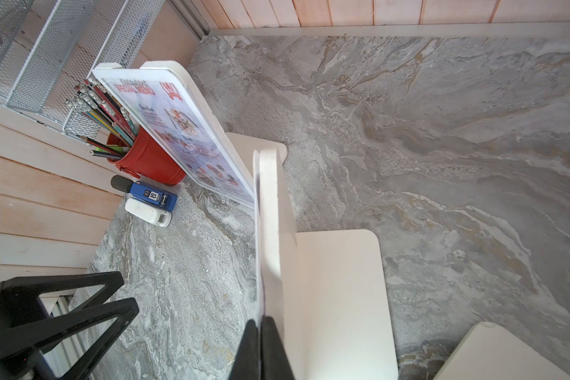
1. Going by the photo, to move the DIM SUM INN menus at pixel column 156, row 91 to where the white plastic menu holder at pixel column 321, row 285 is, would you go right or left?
Right.
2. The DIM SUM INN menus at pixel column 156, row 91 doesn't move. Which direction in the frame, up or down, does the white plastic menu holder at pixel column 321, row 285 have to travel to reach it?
Up.
